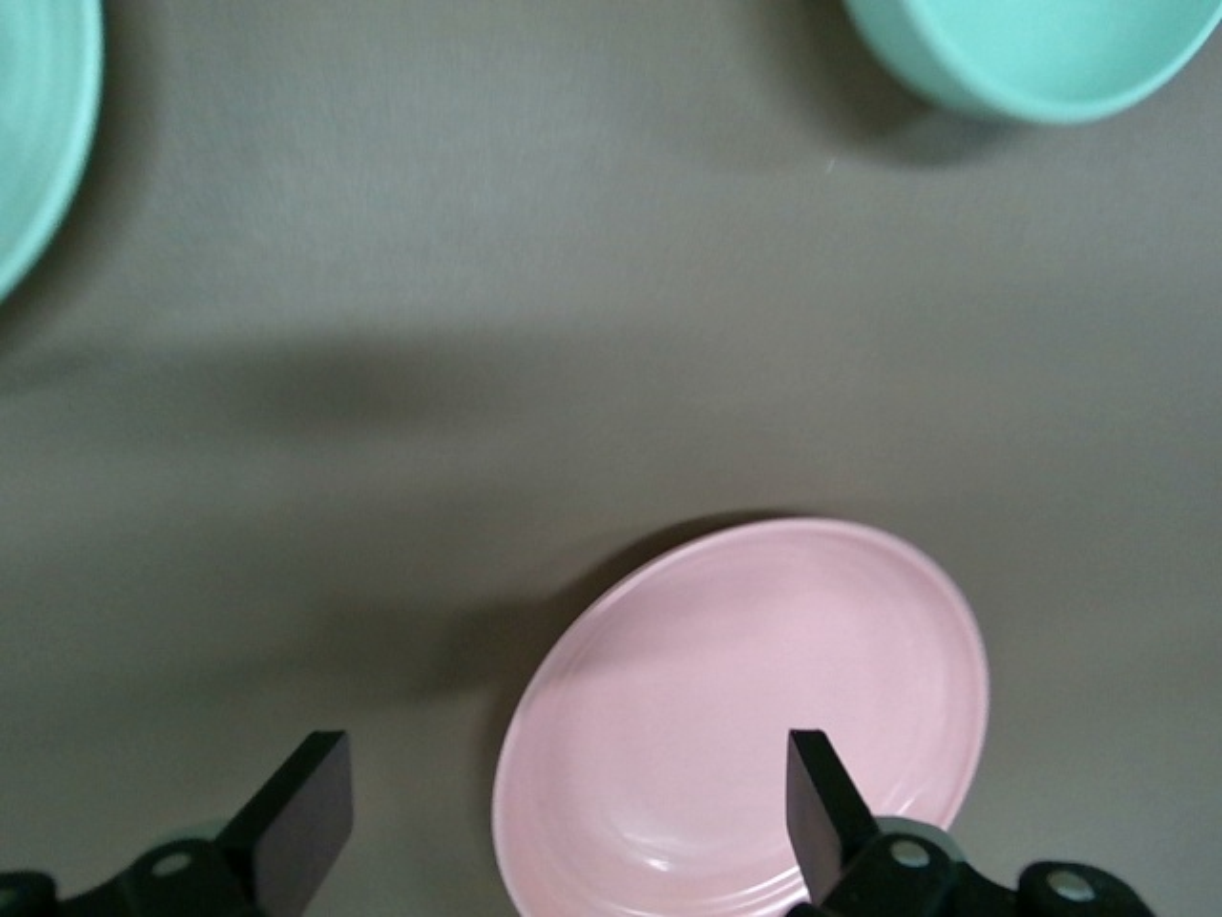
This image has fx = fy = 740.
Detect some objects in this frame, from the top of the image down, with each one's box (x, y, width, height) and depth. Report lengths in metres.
- turquoise bowl: [846, 0, 376, 124], 0.241 m
- pink plate: [493, 520, 494, 397], 0.283 m

